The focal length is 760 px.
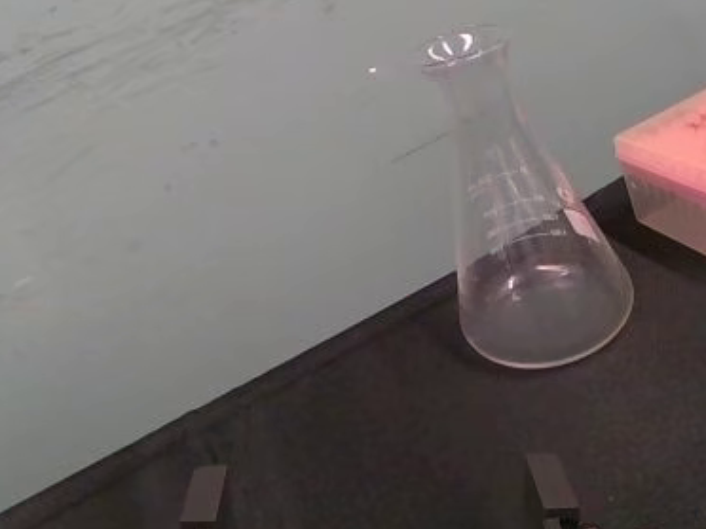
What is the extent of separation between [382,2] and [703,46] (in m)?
0.318

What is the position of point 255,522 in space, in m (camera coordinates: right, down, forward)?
(-0.042, 0.110, 0.333)

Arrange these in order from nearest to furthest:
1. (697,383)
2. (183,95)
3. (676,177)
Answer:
(697,383), (676,177), (183,95)

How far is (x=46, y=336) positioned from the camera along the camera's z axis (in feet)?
2.004

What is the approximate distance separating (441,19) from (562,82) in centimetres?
13.0

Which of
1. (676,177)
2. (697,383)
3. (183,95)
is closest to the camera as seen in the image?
(697,383)

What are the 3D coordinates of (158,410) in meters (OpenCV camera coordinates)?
(-0.168, 0.125, 0.662)

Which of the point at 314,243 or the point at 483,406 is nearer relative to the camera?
the point at 483,406

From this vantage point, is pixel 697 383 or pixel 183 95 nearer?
pixel 697 383

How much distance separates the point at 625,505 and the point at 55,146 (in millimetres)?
465

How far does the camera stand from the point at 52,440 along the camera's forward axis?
2.125ft

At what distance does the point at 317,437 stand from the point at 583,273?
0.482ft

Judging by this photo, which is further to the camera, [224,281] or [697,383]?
[224,281]

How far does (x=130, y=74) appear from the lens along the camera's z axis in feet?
1.817

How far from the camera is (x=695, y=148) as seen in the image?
34.4 centimetres

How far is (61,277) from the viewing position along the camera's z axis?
59.7cm

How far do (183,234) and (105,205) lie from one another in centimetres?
6.5

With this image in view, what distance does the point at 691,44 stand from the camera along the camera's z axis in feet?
2.233

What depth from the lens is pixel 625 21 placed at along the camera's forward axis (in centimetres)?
65.1

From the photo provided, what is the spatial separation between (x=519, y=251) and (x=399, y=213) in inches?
13.02

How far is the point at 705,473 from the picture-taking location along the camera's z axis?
25.6 cm

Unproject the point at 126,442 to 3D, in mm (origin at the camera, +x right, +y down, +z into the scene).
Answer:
(-196, 153, 663)

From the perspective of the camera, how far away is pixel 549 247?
32.8 centimetres
